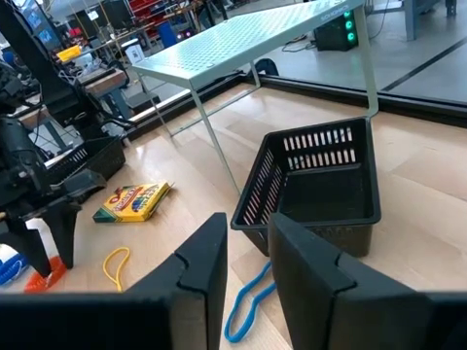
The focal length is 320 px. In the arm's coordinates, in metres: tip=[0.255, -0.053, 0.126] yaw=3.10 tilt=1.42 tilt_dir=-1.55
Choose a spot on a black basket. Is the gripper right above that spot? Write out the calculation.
Black basket: pixel (315, 190)
Spot straight below the gripper: below the image
Offset right in the image ≈ 0.041 m
Offset up in the image ≈ 0.200 m
Image right, in the arm's axes = (cos(yaw), sin(yaw)) = (cos(3.10), sin(3.10)) = (-0.999, 0.042)
Image up, in the arm's axes = (-sin(yaw), cos(yaw)) = (-0.042, -0.999)
Move = offset right × image right + offset up × image up = 0.041 × (-0.999, 0.042) + 0.200 × (-0.042, -0.999) = (-0.049, -0.198) m
Goal = tip + move = (0.255, -0.053) + (-0.049, -0.198) = (0.206, -0.251) m
Length of the move = √((-0.049)² + (-0.198)²) = 0.204 m
Lined up (within 0.02 m)? 0.204 ≥ 0.02, so no
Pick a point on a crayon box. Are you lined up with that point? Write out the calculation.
Crayon box: pixel (134, 202)
Spot straight below the gripper: below the image
Offset right in the image ≈ -0.194 m
Offset up in the image ≈ 0.279 m
Image right, in the arm's axes = (cos(yaw), sin(yaw)) = (cos(3.10), sin(3.10)) = (-0.999, 0.042)
Image up, in the arm's axes = (-sin(yaw), cos(yaw)) = (-0.042, -0.999)
Move = offset right × image right + offset up × image up = -0.194 × (-0.999, 0.042) + 0.279 × (-0.042, -0.999) = (0.182, -0.287) m
Goal = tip + move = (0.255, -0.053) + (0.182, -0.287) = (0.437, -0.340) m
Length of the move = √(0.182² + (-0.287)²) = 0.340 m
Lined up (within 0.02 m)? 0.340 ≥ 0.02, so no
